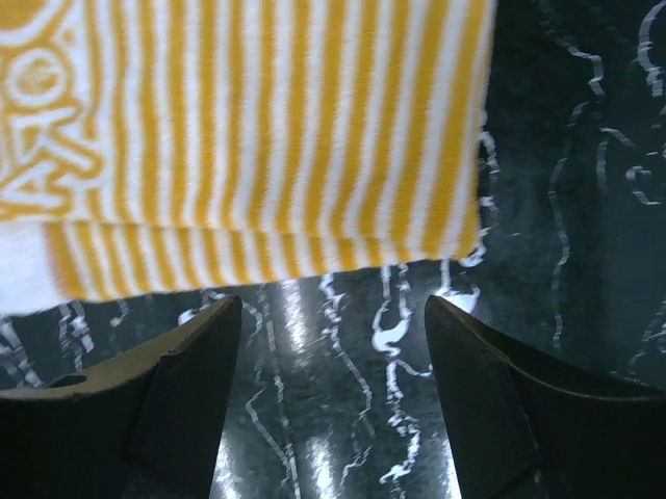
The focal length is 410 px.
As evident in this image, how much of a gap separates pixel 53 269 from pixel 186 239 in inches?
3.52

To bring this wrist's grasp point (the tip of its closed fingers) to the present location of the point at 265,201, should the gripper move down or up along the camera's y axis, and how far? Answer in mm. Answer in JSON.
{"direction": "up", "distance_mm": 47}

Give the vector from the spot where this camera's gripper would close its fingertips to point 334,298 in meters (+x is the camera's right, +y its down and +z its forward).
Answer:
(0.000, 0.008, 0.100)

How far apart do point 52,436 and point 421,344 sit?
0.712ft

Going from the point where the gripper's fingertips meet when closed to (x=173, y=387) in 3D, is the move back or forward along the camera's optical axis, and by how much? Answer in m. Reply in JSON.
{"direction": "back", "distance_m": 0.062}

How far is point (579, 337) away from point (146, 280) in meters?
0.255

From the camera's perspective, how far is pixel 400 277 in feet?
0.782

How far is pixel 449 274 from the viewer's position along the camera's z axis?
0.764ft

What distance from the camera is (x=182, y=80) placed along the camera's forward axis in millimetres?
206

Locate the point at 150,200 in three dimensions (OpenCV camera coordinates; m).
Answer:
(-0.103, -0.030, 0.225)

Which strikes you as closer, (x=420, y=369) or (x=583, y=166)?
(x=583, y=166)

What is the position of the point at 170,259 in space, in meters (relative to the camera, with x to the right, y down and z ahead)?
(-0.098, 0.003, 0.239)

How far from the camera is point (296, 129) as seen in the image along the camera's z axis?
7.99 inches

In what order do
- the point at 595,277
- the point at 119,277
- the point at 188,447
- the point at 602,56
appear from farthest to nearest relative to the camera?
1. the point at 119,277
2. the point at 595,277
3. the point at 602,56
4. the point at 188,447

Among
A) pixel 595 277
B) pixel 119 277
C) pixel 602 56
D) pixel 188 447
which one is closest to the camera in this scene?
pixel 188 447

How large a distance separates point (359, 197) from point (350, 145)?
26 mm

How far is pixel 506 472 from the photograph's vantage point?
80 millimetres

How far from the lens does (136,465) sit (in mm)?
72

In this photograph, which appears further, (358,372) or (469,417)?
(358,372)

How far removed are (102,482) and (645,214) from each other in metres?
0.247

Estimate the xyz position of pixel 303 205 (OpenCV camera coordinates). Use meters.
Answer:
(-0.017, -0.025, 0.211)

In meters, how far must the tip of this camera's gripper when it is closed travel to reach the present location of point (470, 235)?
0.078

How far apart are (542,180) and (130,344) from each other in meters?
0.284

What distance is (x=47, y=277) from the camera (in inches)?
9.76

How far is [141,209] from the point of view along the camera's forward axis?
22.7 cm

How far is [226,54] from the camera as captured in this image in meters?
0.199

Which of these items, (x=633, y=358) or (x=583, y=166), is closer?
(x=583, y=166)
